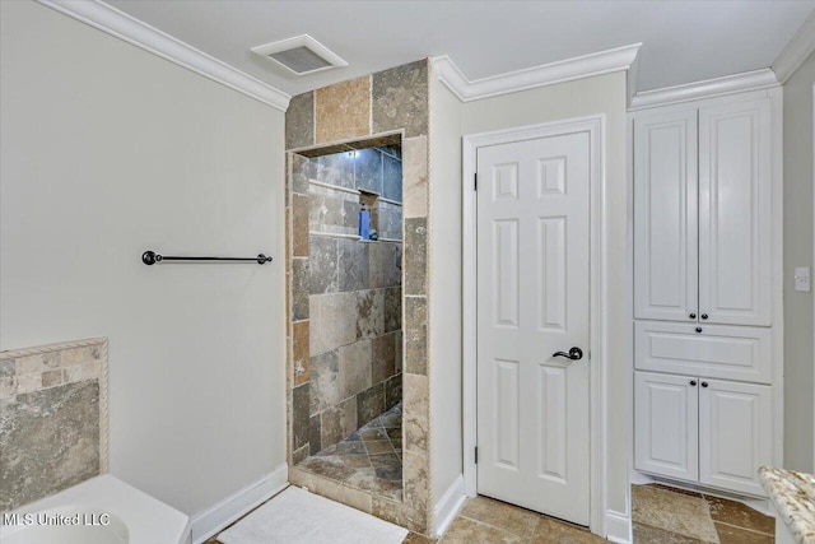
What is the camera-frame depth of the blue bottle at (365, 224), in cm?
317.2
